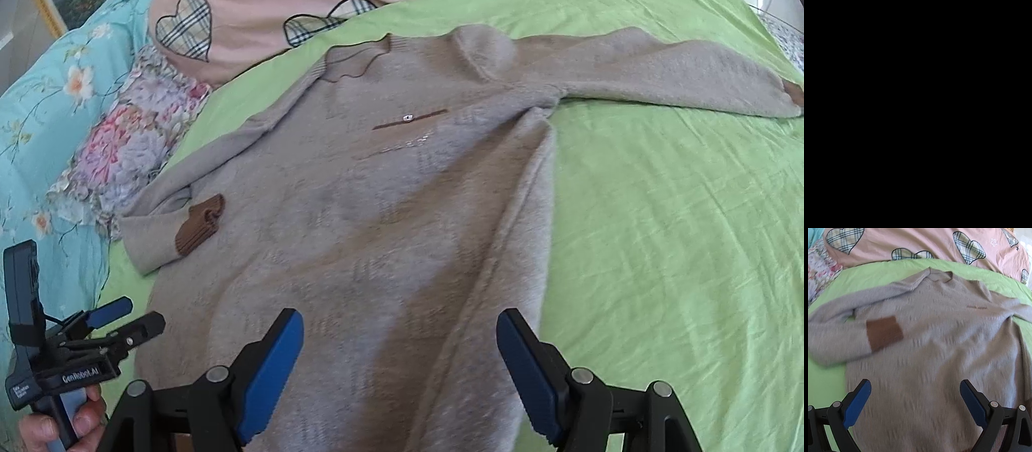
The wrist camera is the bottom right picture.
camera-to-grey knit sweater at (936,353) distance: 18.8 cm
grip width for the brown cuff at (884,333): 6.0 cm
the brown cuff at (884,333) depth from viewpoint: 19.4 cm
